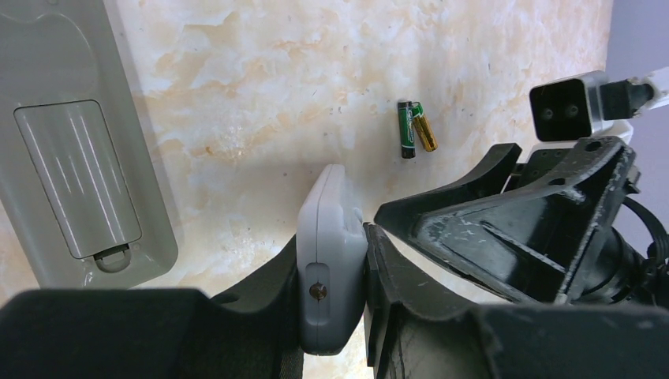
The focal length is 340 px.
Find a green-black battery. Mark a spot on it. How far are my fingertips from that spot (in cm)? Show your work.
Where the fingertips would meet: at (340, 234), depth ≈ 14.9 cm
Green-black battery: at (405, 114), depth ≈ 25.3 cm
Forward = object depth − fingertip depth = 25.3 − 14.9 = 10.4 cm
Right of the fingertips ≈ 4.8 cm
Down from the fingertips ≈ -7.5 cm
Total distance = √(forward² + right² + down²) = √(10.4² + 4.8² + (-7.5)²) = 13.7 cm
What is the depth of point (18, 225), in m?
0.12
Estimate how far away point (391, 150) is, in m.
0.26
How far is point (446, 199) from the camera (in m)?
0.22
